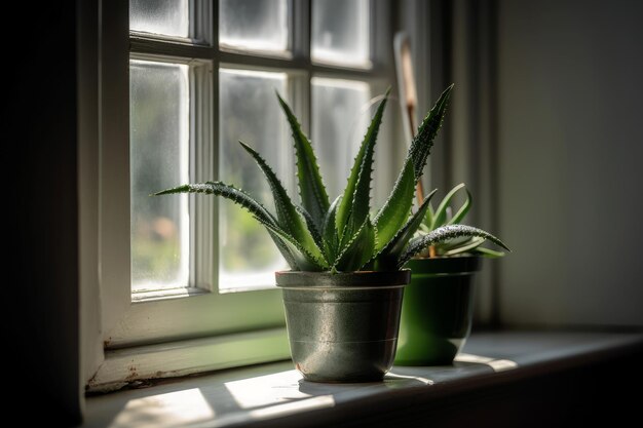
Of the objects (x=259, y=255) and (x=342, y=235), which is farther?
(x=259, y=255)

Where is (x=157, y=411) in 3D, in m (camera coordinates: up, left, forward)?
(-0.20, 0.17, 0.85)

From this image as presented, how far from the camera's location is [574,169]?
4.74 feet

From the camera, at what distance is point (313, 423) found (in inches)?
32.7

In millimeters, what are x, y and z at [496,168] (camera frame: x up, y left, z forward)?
(84, -327, 1529)

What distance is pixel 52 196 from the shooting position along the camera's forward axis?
772 mm

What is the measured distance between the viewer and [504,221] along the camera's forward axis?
1514mm

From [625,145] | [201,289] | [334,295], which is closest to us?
[334,295]

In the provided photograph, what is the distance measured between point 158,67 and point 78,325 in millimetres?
440

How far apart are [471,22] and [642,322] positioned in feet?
2.00

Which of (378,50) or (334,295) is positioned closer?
(334,295)

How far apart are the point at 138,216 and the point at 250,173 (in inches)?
7.8

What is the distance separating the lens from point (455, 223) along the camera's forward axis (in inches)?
44.6

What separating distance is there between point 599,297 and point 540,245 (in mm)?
135

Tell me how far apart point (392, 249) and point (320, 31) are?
493 mm

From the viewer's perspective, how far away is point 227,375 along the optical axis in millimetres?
1075

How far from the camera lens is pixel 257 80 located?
122cm

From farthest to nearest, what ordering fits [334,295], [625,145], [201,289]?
[625,145]
[201,289]
[334,295]

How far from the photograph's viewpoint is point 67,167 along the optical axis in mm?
774

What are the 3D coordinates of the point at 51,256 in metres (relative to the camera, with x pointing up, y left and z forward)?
(-0.04, 0.25, 0.77)

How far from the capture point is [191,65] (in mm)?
1120

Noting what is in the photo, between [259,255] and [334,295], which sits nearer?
[334,295]

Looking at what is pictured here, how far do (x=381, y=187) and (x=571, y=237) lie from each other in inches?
14.0
